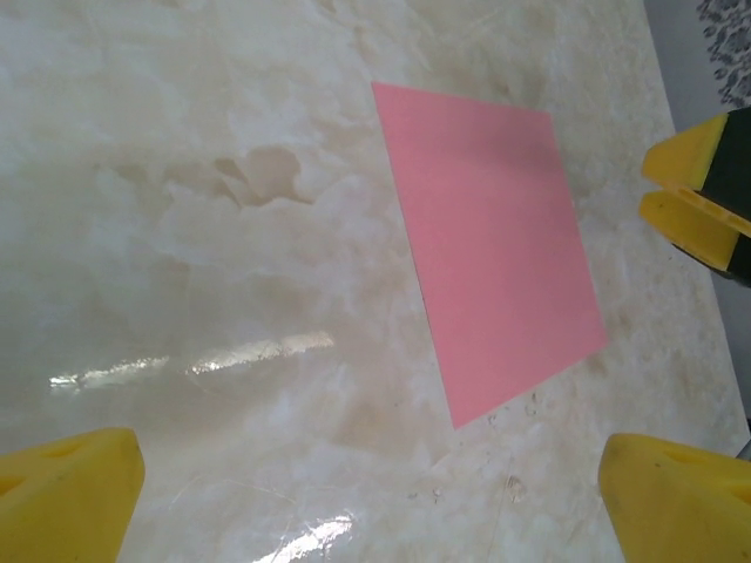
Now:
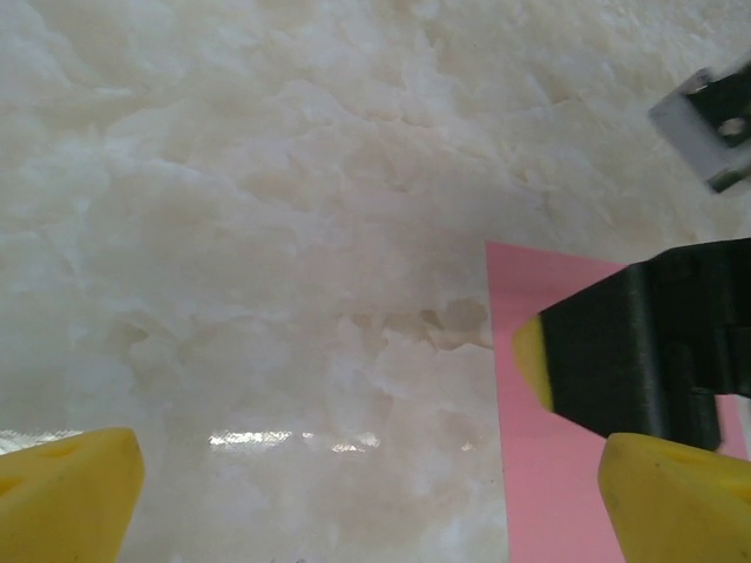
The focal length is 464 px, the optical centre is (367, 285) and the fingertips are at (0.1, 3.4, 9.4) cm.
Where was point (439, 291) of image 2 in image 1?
[236, 136]
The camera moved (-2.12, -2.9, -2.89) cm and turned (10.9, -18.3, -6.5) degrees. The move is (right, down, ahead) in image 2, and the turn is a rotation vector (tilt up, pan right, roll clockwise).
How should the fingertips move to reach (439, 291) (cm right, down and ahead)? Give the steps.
Match in image 1: (236, 136)
Lens distortion: small
With the camera's turn undone = (236, 136) rotated by (-10.9, 18.3, 6.5) degrees = (401, 228)
Parallax in y = 228 − 291 = -63 px
Pixels from centre = 228 − 285 = -57 px
Depth = (focal length × move down − pixels from centre × move ahead) / parallax = (464 × (-2.9) − (-57) × (-2.89)) / (-63) = (-1345.6 − 164.73) / (-63) = -1510.33 / (-63) = 24.0 cm
Right of the camera = (x − centre x) × depth / focal length = (439 − 367) × 24.0 / 464 = 3.7 cm
Down from the camera = (y − centre y) × depth / focal length = (291 − 285) × 24.0 / 464 = 0.3 cm
Offset = (right, down, depth) − fingertips = (3.7, 0.3, 24.0) − (0.1, 3.4, 9.4) = (3.6, -3.1, 14.6) cm
Would the fingertips close on that exact spot? no
